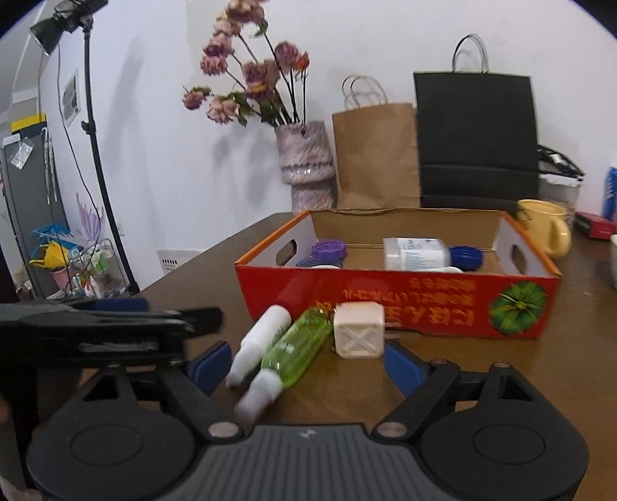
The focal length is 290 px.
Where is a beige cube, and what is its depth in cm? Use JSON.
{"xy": [358, 322], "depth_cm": 23.0}
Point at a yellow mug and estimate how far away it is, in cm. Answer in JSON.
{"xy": [543, 220], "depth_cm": 33.0}
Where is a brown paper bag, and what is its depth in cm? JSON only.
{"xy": [376, 138], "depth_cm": 56.6}
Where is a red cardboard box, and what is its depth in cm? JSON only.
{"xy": [504, 300], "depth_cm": 20.7}
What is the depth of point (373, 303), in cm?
25.4
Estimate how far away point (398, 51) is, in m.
0.484
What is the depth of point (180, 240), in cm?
113.0
